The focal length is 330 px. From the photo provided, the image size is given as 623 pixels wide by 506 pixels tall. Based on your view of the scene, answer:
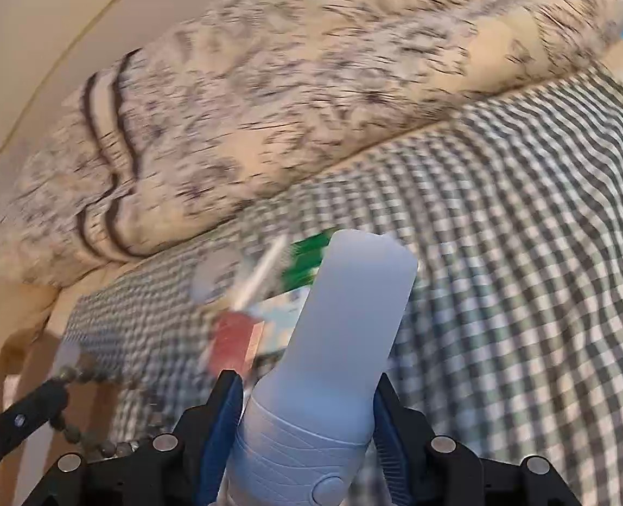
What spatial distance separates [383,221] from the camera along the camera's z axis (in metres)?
0.314

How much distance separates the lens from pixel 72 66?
0.890m

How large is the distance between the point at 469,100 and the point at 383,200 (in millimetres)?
179

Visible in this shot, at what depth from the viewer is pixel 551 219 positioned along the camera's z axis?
0.220 m

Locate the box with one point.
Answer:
[14, 390]

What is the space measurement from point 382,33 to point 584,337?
0.437 m

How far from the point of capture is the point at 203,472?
0.208 feet

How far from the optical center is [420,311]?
0.799ft

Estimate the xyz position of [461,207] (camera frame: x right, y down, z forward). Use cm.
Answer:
(13.1, -4.3, 27.3)

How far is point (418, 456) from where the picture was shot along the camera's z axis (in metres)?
0.067

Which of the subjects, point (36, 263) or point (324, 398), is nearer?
point (324, 398)

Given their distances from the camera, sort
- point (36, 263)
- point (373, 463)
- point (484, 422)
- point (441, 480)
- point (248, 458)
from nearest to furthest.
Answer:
1. point (441, 480)
2. point (248, 458)
3. point (484, 422)
4. point (373, 463)
5. point (36, 263)

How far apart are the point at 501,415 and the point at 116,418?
431 mm

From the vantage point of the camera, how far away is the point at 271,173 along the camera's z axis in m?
0.425

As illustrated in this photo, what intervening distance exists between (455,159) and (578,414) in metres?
0.259

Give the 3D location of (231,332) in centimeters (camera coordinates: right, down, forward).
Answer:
(-7.6, 7.5, 30.6)

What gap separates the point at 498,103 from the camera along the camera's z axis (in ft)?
1.052

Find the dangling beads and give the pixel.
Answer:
[104, 411]

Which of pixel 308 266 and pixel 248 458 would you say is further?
pixel 308 266
